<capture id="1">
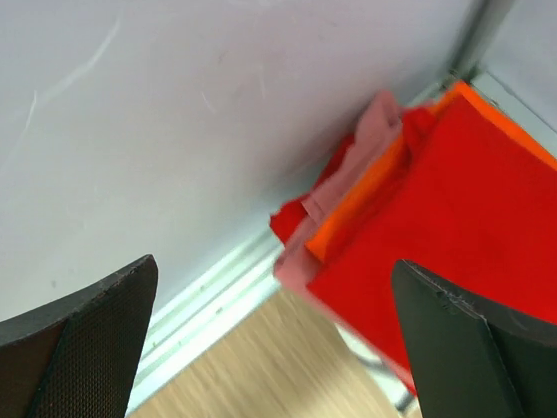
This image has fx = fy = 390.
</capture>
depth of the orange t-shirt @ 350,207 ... 30.9 centimeters.
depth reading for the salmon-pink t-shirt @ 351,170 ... 35.5 centimeters.
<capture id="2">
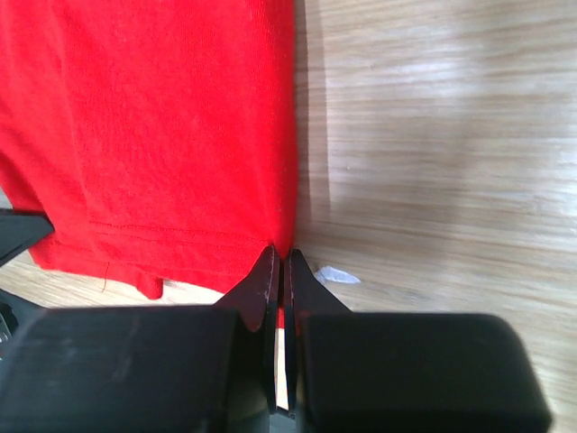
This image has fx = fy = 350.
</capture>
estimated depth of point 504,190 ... 10.4 centimeters.
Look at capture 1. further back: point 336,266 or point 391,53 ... Point 391,53.
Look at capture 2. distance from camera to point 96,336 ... 3.3 centimeters.
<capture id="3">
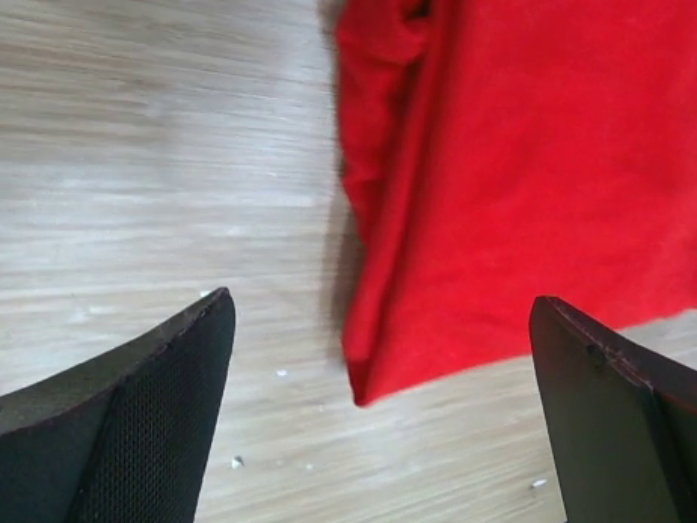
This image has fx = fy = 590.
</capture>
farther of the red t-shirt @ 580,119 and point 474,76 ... The red t-shirt @ 580,119.
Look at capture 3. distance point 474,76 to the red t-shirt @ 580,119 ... 5.4 centimeters.
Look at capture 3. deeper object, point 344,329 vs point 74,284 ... Point 344,329.
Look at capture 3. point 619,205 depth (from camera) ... 23.4 centimeters.
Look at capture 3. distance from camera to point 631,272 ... 26.4 centimeters.
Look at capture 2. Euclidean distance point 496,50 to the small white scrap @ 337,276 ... 9.3 centimeters.
